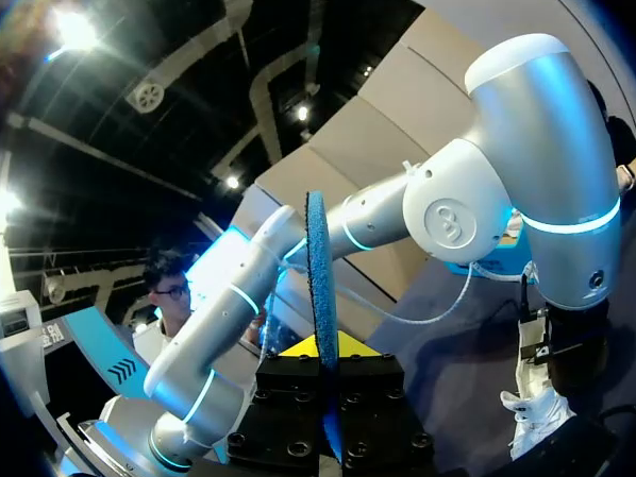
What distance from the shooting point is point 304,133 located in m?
5.553

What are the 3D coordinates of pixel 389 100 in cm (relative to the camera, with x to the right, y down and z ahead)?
(71.9, -145.5, 192.8)

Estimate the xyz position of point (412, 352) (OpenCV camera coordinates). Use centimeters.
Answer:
(29.8, 36.3, 60.4)

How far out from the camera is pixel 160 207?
436.0 cm

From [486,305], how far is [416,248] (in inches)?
69.76

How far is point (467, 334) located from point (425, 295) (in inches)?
12.11

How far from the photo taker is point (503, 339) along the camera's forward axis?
34.3 cm

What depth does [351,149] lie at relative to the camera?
6.982 ft

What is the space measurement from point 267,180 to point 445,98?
73.59 inches

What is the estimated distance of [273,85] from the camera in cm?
405.1

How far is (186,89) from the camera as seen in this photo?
109.32 inches

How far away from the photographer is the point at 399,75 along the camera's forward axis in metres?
1.694

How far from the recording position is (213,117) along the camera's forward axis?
374.3 cm

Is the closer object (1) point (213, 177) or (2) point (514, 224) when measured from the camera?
(2) point (514, 224)

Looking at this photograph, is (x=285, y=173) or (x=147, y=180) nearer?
(x=285, y=173)

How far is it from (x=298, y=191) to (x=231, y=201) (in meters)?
4.352

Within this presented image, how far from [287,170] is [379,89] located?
1.302 m

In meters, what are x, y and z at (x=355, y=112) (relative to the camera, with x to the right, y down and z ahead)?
(0.380, -1.350, 2.086)

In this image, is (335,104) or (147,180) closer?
(147,180)

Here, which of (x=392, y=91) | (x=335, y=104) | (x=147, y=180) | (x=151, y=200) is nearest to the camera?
(x=392, y=91)

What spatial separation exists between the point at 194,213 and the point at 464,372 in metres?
6.268

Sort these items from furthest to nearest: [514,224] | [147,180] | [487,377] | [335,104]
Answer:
[335,104]
[147,180]
[514,224]
[487,377]

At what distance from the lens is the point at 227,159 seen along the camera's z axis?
5.102 m
